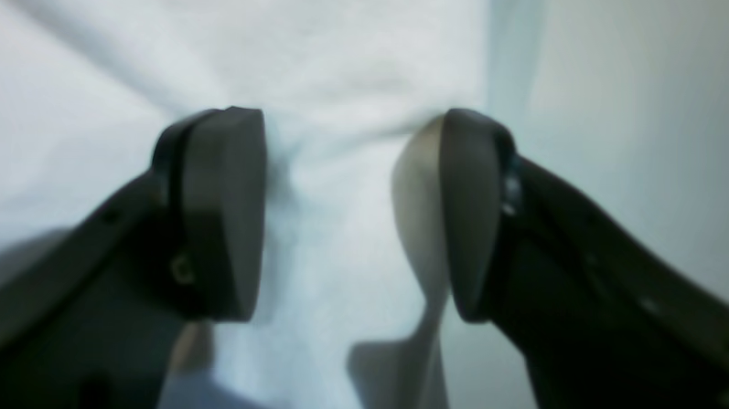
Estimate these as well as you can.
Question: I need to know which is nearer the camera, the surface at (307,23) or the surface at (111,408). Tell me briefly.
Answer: the surface at (111,408)

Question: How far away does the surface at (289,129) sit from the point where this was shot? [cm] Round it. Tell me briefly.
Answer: I'd estimate 11 centimetres.

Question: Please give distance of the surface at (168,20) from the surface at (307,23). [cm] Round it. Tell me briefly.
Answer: It's about 3 centimetres.

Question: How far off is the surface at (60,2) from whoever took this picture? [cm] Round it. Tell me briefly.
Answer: 11 centimetres, roughly.

